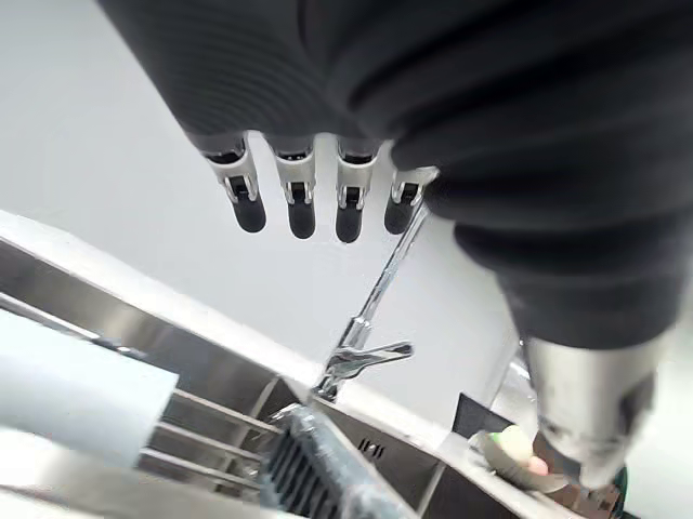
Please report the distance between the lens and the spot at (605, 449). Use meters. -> Around 0.132 m.
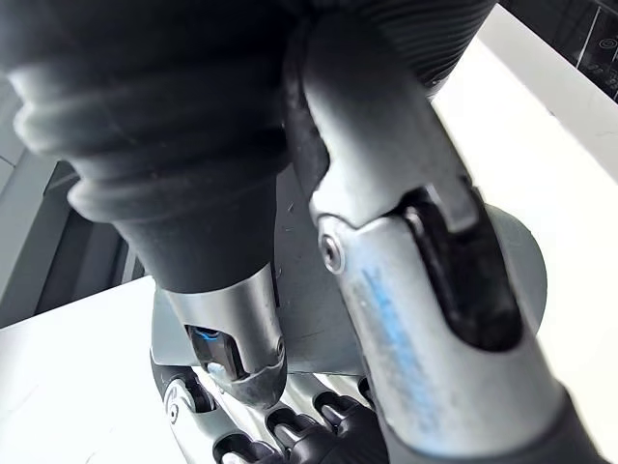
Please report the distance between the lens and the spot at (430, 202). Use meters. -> Around 0.042 m.
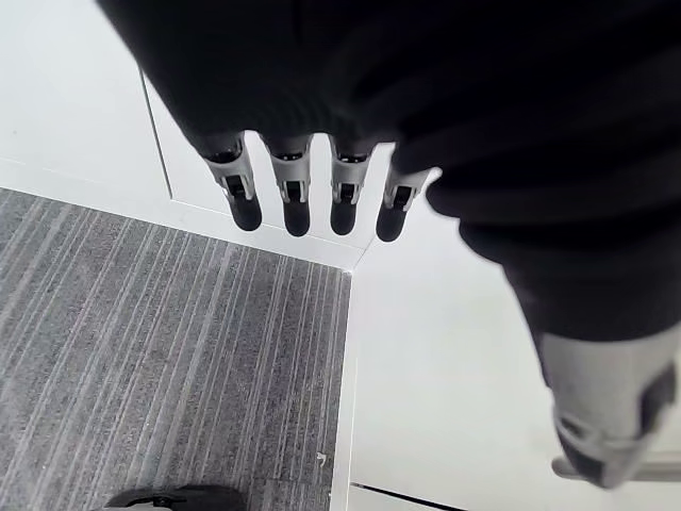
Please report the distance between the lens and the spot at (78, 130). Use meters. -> Around 0.479 m.
